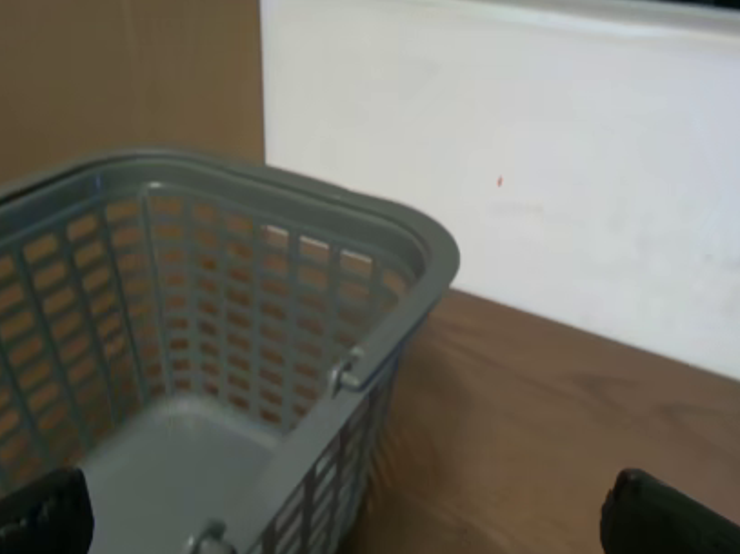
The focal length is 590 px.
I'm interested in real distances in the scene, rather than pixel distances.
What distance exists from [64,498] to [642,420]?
0.659 metres

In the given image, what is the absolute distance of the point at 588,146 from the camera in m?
0.675

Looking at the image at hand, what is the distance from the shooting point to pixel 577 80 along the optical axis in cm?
65.2

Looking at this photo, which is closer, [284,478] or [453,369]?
[284,478]

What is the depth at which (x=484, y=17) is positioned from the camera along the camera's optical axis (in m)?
0.668

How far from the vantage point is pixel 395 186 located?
80.7 cm

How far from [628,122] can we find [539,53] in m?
0.122

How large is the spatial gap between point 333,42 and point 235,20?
125 millimetres

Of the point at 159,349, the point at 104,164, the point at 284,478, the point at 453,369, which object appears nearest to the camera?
the point at 284,478

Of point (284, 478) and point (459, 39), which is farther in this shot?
point (459, 39)

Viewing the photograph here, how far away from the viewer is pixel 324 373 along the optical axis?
0.478 metres

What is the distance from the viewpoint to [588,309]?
29.84 inches

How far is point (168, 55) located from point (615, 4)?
1.556 ft

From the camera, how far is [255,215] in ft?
1.455

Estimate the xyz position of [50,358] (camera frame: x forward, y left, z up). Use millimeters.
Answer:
(433, 242, -62)

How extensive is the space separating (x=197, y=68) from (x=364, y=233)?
40.8cm

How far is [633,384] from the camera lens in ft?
2.250

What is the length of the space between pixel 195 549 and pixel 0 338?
292 mm

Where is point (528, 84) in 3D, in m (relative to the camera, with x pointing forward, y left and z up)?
(0.676, -0.177, 0.216)

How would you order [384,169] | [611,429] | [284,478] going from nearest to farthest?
[284,478] → [611,429] → [384,169]

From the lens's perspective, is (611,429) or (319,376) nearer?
(319,376)

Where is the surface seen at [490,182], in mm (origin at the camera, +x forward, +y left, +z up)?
(745, -148, 117)

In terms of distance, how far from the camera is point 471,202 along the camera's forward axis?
0.766 m
